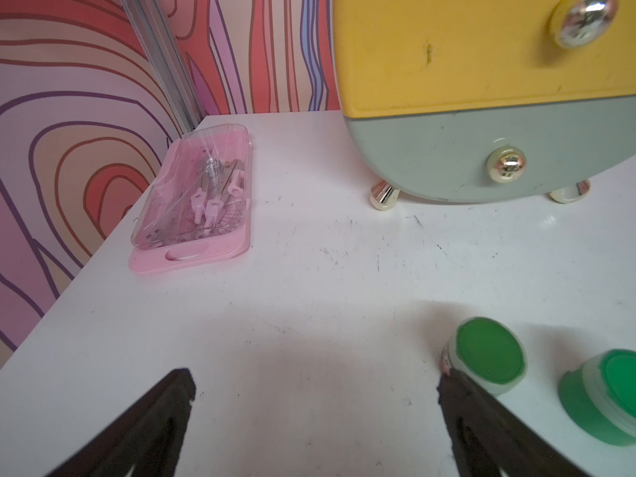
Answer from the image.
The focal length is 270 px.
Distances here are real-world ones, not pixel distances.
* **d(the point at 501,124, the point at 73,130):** 39.9 centimetres
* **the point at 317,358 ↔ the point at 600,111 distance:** 22.3 centimetres
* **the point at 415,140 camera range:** 18.1 centimetres
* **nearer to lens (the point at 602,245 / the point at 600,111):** the point at 600,111
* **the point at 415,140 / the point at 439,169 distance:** 3.2 centimetres
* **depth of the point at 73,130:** 28.2 centimetres
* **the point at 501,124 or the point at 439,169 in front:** the point at 501,124
